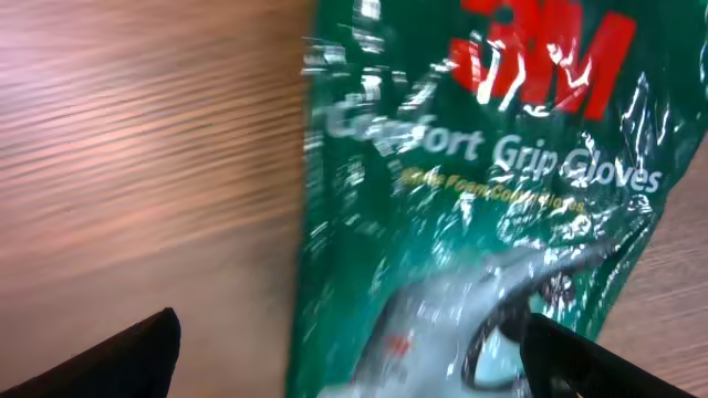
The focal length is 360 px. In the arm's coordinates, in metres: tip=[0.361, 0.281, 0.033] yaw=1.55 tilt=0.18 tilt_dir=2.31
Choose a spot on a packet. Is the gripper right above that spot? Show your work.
Packet: at (487, 188)
Going straight down, the gripper lands at: (336, 262)
Error right in the image ≈ 0.053 m
Error up in the image ≈ 0.027 m
Image right, in the arm's axes = (cos(yaw), sin(yaw)) = (cos(1.55), sin(1.55)) = (0.021, 1.000)
Image up, in the arm's axes = (-sin(yaw), cos(yaw)) = (-1.000, 0.021)
Move = error right × image right + error up × image up = 0.053 × (0.021, 1.000) + 0.027 × (-1.000, 0.021) = (-0.026, 0.054) m
Goal = tip + move = (0.361, 0.281) + (-0.026, 0.054) = (0.335, 0.335) m
Length of the move = √((-0.026)² + 0.054²) = 0.060 m
Lined up (within 0.02 m)? 0.060 ≥ 0.02, so no
